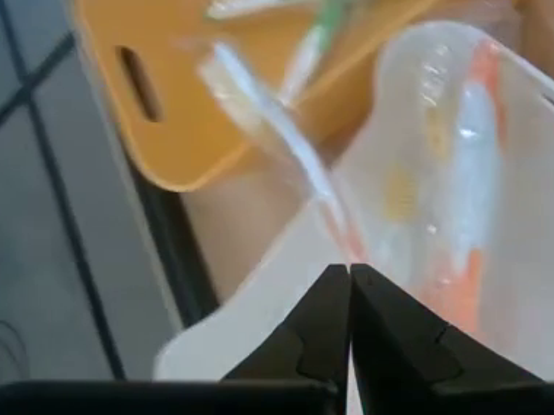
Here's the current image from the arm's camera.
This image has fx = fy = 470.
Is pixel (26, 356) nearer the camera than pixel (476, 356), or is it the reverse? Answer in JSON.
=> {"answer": "pixel (476, 356)"}
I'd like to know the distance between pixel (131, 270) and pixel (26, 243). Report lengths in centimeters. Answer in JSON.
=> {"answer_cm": 70}
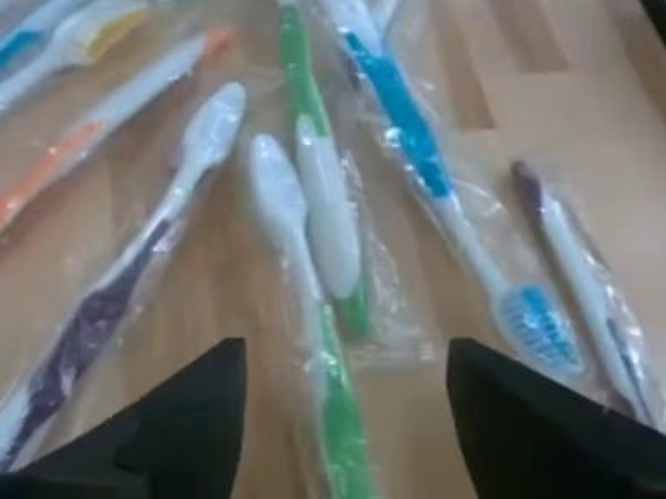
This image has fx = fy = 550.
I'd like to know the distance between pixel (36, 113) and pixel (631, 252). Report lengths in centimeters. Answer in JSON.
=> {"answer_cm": 20}
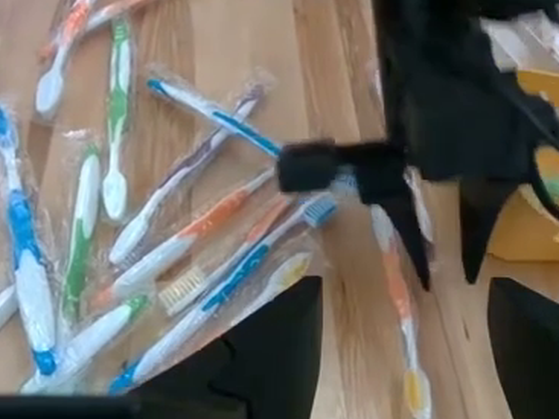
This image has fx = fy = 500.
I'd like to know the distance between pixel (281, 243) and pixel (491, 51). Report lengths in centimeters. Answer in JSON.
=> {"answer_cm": 17}
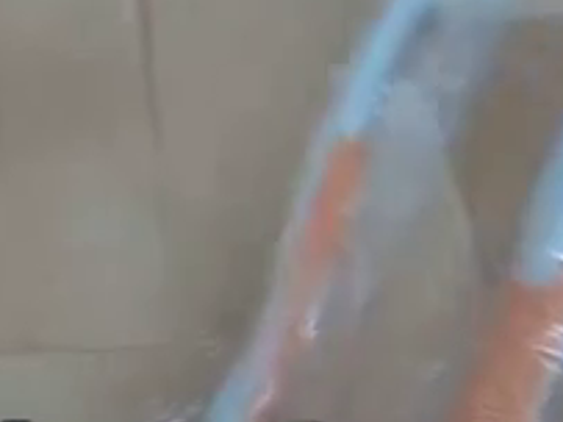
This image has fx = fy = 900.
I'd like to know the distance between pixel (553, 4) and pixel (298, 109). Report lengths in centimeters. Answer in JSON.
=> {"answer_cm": 4}
